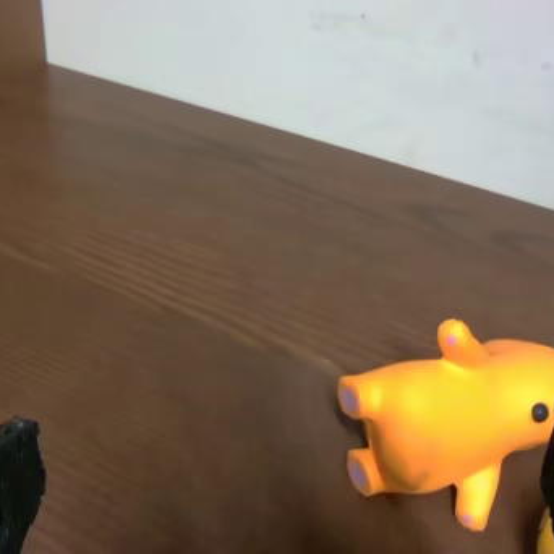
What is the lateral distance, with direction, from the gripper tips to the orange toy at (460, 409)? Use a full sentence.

To be in line with the orange toy at (460, 409), the fingertips should slide 3.2 in right.

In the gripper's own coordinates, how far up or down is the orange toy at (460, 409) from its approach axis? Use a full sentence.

For the arm to point straight at the orange toy at (460, 409), its up/down shift in the gripper frame is 3.8 in down.

